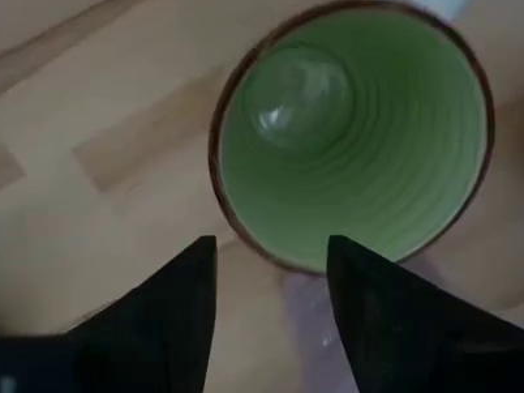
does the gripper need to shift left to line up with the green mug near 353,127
No.
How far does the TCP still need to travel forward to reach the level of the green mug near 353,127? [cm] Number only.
9.5
